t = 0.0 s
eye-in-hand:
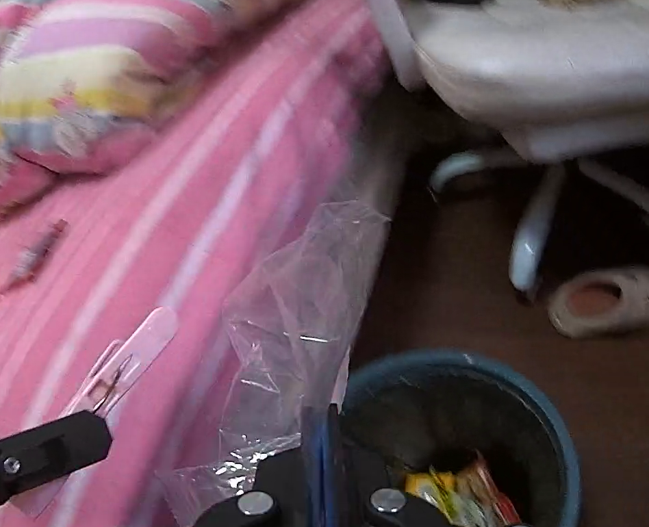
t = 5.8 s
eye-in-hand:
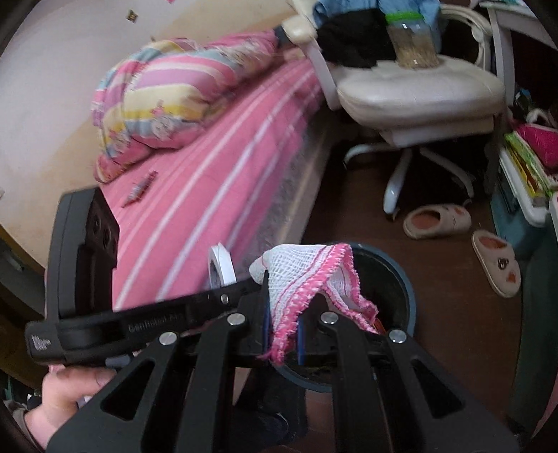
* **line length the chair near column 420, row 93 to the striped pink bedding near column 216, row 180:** 18.7 in.
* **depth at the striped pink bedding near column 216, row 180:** 16.6 in.
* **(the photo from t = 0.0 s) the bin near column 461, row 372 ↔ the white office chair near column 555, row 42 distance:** 15.4 in.
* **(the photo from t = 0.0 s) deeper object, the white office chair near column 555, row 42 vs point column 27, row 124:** Point column 27, row 124.
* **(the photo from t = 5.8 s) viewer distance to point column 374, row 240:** 27.6 in.
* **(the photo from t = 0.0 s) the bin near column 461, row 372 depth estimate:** 15.1 in.
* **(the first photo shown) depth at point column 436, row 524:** 2.6 in.
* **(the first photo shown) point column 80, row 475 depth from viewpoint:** 10.5 in.
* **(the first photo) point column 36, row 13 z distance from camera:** 21.4 in.
